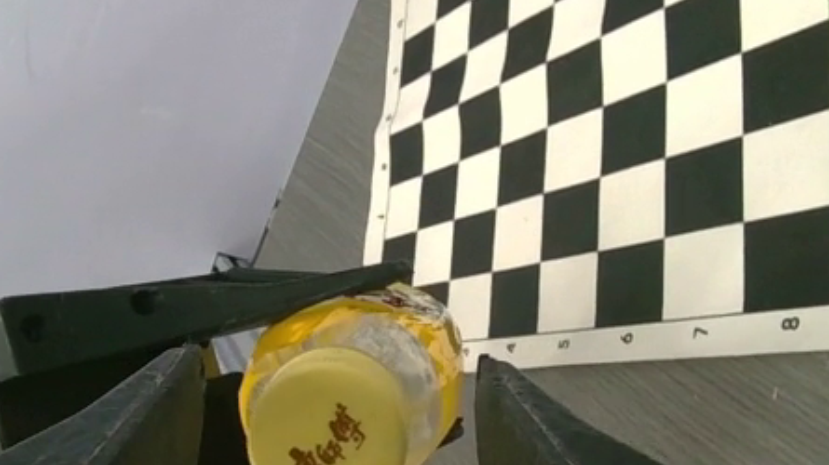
Tell the distance of the fingers tips to the yellow-orange bottle.
=> 6 millimetres
